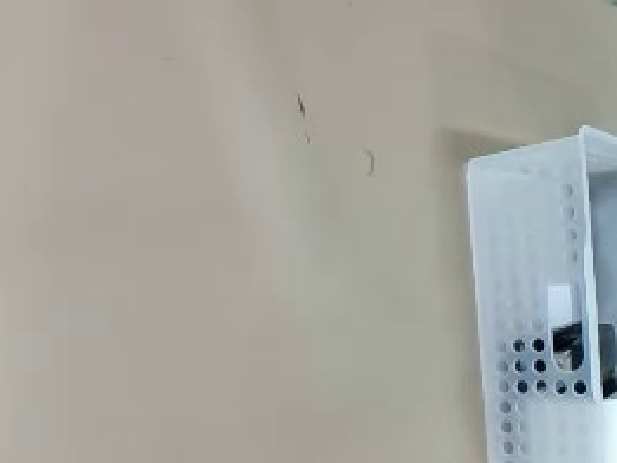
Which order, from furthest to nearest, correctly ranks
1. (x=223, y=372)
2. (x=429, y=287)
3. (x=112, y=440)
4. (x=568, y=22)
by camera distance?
(x=568, y=22) → (x=429, y=287) → (x=223, y=372) → (x=112, y=440)

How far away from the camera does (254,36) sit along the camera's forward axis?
348 millimetres

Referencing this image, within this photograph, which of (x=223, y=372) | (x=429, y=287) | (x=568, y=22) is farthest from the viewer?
(x=568, y=22)

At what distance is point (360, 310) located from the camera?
389 mm

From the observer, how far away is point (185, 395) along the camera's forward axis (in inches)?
11.72

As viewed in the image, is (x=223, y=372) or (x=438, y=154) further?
(x=438, y=154)

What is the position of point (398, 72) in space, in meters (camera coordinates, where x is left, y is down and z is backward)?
(-0.044, -0.083, -0.437)

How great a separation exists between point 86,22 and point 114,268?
0.270ft

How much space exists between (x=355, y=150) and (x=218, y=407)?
14.8cm

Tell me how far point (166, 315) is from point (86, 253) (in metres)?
0.040

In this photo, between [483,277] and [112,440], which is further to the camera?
[483,277]

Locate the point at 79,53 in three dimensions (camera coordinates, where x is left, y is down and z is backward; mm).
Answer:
(77, -59, -275)

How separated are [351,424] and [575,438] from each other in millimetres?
150

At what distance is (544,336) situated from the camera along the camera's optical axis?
0.456 metres

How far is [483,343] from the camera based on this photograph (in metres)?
0.484

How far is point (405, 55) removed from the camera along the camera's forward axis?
1.459 feet

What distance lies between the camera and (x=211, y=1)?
329 mm

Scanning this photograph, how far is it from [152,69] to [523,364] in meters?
0.277

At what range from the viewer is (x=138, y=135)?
29.3 centimetres

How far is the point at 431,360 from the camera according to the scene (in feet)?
1.432

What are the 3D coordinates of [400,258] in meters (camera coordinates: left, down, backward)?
(-0.046, 0.013, -0.424)

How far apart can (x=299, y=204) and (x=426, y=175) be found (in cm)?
11.3
